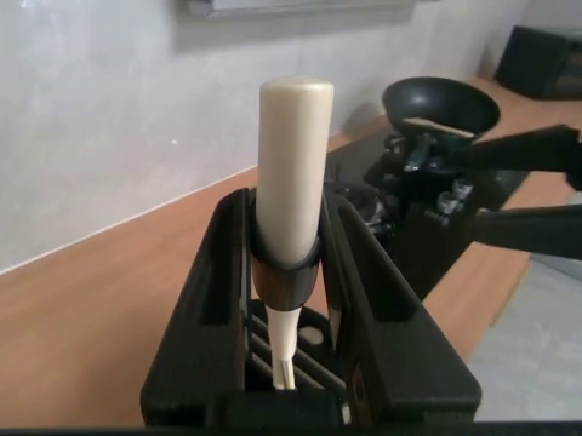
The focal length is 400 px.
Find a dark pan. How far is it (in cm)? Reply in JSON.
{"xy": [440, 107], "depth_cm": 106.0}
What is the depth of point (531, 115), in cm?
130.2
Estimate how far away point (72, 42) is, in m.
0.58
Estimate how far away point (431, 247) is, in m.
0.67
